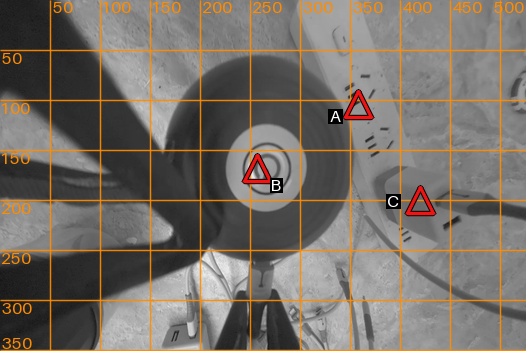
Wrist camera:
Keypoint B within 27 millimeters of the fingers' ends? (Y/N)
N
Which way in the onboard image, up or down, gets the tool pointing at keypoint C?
up
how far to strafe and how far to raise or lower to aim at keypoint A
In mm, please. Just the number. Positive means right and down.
[+81, -71]
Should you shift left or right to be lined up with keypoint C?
right
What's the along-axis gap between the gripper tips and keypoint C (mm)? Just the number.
50
